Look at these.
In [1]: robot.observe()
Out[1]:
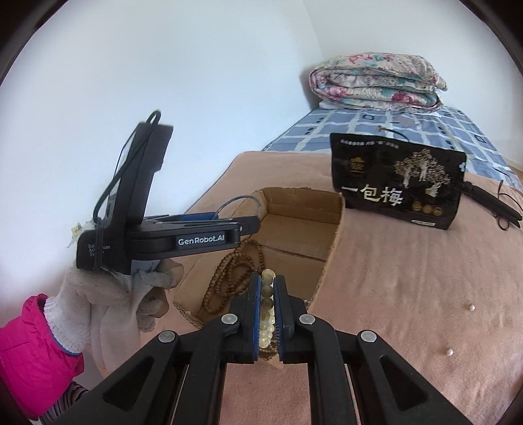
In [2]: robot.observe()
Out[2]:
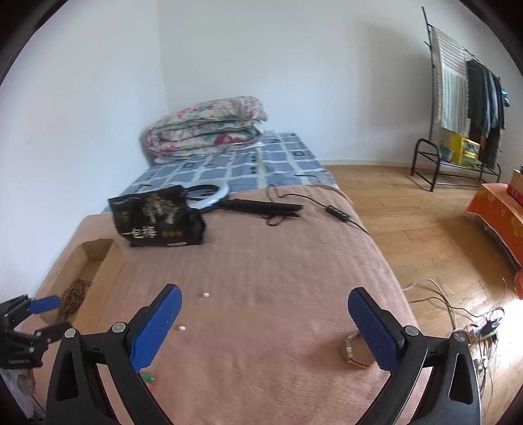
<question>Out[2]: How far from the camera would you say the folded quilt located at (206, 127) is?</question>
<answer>The picture puts the folded quilt located at (206, 127) at a depth of 40.8 inches.</answer>
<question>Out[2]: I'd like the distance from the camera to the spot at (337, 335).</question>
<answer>Looking through the camera, the spot at (337, 335) is about 9.8 inches away.</answer>
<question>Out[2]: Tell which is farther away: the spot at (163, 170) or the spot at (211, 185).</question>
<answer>Ranking the spot at (163, 170) and the spot at (211, 185) by depth, the farther comes out as the spot at (163, 170).</answer>
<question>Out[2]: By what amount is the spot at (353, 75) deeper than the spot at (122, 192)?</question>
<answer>The extra depth of the spot at (353, 75) over the spot at (122, 192) is 12.0 inches.</answer>
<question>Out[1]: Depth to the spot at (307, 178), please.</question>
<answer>Relative to the camera, the spot at (307, 178) sits at a depth of 18.3 inches.</answer>
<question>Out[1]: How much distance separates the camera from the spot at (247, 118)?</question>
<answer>The spot at (247, 118) appears at a camera distance of 25.3 inches.</answer>
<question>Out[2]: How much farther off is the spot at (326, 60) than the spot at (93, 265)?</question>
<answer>Along the optical axis, the spot at (326, 60) lies beyond the spot at (93, 265) by 28.5 inches.</answer>
